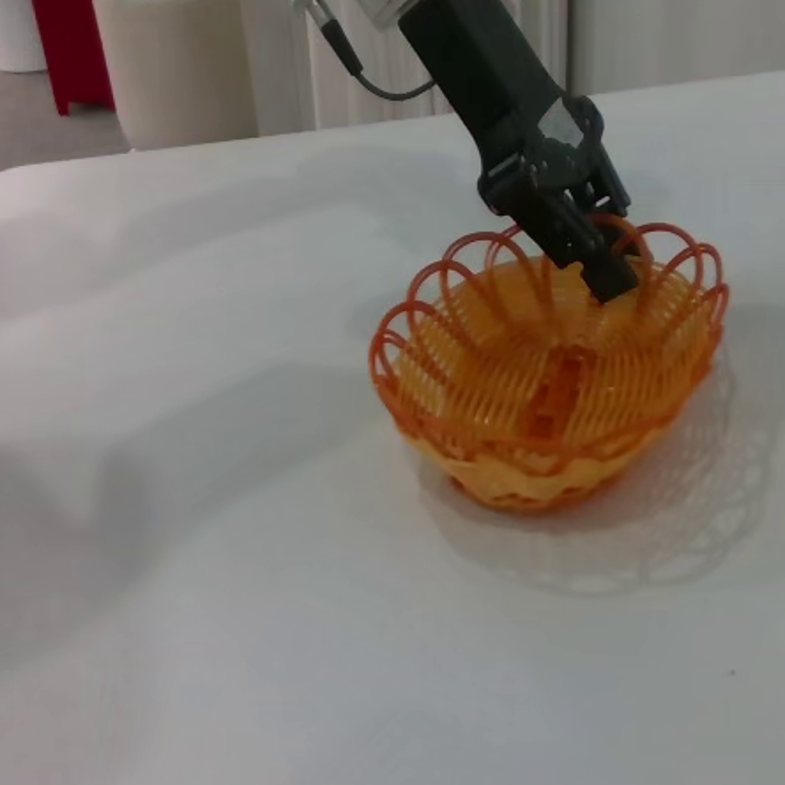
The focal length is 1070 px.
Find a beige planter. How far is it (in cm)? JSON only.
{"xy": [172, 48], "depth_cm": 200.6}
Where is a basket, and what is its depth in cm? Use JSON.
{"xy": [534, 388], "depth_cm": 42.7}
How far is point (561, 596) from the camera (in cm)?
34.3
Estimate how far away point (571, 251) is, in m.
0.421
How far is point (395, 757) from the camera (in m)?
0.295
